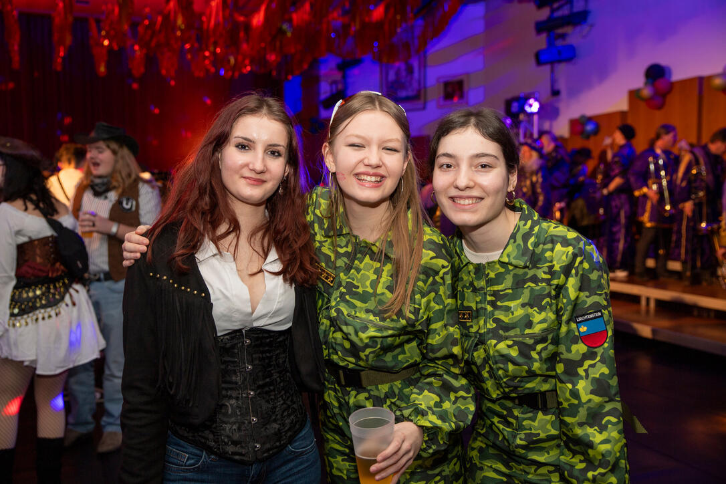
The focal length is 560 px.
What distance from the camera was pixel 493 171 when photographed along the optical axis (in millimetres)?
1634

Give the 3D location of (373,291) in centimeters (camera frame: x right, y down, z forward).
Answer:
(3, 15, 165)

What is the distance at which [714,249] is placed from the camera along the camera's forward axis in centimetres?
634

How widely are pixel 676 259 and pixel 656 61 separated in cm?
330

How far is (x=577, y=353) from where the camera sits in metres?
1.54

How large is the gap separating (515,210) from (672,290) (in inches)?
199

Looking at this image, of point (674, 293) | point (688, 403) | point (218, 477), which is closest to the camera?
point (218, 477)

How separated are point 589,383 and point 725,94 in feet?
23.6

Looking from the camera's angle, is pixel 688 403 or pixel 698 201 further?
pixel 698 201

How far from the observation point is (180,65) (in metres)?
12.7

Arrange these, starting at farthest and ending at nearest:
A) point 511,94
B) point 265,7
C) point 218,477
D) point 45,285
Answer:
point 511,94 > point 265,7 > point 45,285 > point 218,477

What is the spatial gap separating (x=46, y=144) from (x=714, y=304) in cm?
1225

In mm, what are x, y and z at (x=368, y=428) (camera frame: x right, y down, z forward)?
(12, 441, 1314)

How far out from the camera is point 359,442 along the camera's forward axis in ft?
4.29

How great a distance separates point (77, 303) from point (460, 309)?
6.99ft

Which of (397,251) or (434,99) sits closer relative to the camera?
(397,251)

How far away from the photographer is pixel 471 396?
5.20 feet

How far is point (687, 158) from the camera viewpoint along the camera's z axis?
629 cm

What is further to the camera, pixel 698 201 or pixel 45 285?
pixel 698 201

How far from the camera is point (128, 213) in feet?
11.4

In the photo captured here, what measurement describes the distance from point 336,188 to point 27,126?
39.7 feet

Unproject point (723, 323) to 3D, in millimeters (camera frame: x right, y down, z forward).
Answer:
(3499, 795, 5387)

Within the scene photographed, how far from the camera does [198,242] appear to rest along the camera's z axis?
1496 millimetres
